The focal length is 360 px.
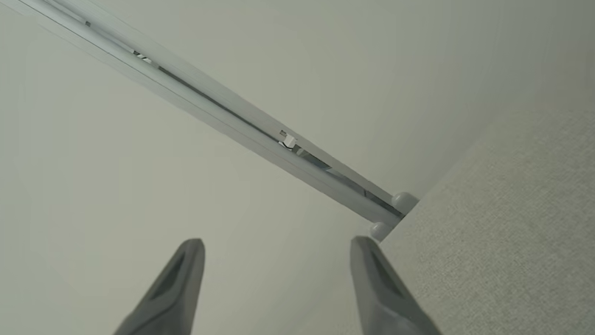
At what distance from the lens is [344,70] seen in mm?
652

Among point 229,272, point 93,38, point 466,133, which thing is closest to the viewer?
point 93,38

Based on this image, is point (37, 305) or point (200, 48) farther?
point (37, 305)

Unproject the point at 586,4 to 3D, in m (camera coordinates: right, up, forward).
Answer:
(0.450, 0.252, 0.614)

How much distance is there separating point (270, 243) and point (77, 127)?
0.441 m

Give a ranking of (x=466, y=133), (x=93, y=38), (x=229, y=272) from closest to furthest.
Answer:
(x=93, y=38) → (x=466, y=133) → (x=229, y=272)

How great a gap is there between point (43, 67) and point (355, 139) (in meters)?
0.577

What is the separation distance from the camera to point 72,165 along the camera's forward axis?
0.699m

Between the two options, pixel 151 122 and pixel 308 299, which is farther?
pixel 308 299

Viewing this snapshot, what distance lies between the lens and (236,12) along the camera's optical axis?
61.8cm

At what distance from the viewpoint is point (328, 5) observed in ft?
2.020

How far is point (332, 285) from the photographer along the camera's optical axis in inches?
31.48

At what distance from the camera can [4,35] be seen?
616 millimetres

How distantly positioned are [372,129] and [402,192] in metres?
0.148

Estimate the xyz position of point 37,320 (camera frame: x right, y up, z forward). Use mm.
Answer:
(-664, -386, 832)

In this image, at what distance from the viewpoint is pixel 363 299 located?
0.297 feet

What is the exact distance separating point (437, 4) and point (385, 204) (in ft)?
1.177

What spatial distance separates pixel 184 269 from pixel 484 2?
675 mm

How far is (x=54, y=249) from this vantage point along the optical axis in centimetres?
76.3

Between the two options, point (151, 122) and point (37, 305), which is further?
point (37, 305)

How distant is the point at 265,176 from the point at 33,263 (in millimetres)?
586

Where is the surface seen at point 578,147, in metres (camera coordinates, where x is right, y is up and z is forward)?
(0.207, 0.014, 0.280)

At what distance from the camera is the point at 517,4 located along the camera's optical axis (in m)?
0.615
